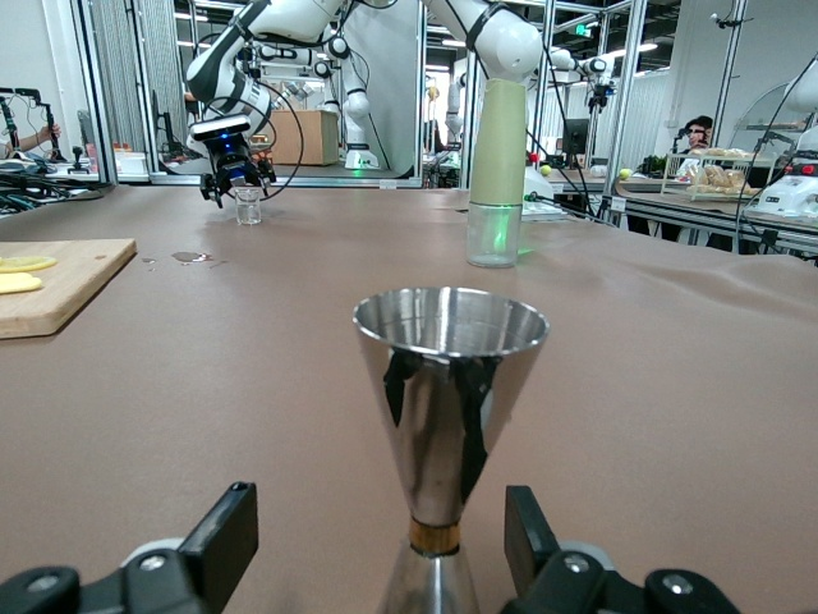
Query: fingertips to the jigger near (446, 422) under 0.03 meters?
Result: Nope.
